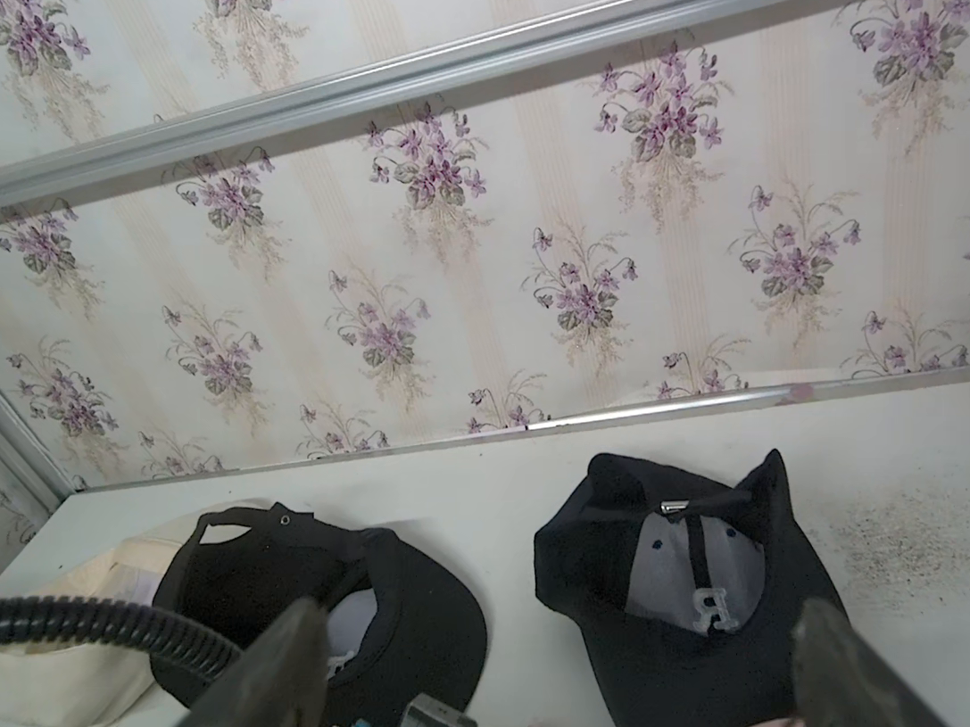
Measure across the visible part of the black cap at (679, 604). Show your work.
True span ≈ 17.3 cm
Edge pixels: (589, 658), (802, 532)
Apparent span = √((802 - 589)² + (658 - 532)²) = 247 px
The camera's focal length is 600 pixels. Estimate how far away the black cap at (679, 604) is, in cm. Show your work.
Depth = focal length × true span / apparent span = 600 × 17.3 / 247 = 42.0 cm
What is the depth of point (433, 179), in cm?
60.2
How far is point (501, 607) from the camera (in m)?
0.518
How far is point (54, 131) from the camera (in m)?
0.595
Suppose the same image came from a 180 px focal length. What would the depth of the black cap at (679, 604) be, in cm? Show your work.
Depth = focal length × true span / apparent span = 180 × 17.3 / 247 = 12.6 cm
